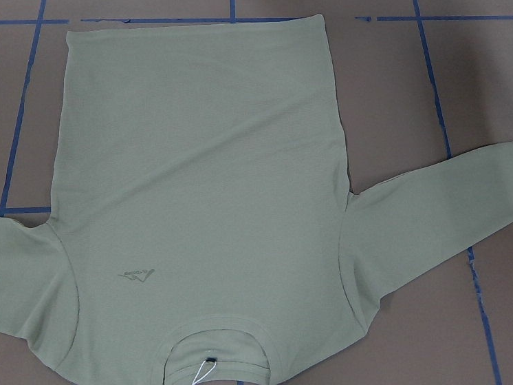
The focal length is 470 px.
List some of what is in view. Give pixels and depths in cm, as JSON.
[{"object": "green long-sleeve shirt", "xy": [202, 215], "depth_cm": 81.8}, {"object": "white paper hang tag", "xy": [214, 359], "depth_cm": 72.3}]
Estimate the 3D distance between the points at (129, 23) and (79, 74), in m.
0.15
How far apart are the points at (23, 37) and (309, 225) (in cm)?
68.3
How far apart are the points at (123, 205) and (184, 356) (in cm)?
26.7
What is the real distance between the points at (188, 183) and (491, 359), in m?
0.57
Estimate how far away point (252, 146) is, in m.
0.87
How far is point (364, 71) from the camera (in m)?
0.96
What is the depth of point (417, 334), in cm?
75.6
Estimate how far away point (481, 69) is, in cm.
97.3
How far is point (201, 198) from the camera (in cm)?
83.0
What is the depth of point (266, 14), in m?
1.01
